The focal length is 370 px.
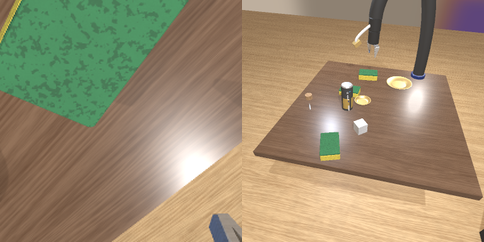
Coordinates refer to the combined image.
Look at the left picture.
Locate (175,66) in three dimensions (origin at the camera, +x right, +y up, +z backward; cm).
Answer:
(3.5, 3.6, -25.3)

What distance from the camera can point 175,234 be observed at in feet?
5.183

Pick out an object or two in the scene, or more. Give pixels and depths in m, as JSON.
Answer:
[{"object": "sponge", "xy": [93, 6], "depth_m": 0.179}]

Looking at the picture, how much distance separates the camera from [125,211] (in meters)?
0.341

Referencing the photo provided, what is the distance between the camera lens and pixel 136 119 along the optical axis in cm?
27.7

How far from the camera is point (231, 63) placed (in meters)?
0.258

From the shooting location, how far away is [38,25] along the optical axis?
180mm

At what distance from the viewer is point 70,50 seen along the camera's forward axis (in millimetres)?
192

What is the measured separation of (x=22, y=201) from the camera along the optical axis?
31.6 cm

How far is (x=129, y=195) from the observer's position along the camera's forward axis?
1.078 feet
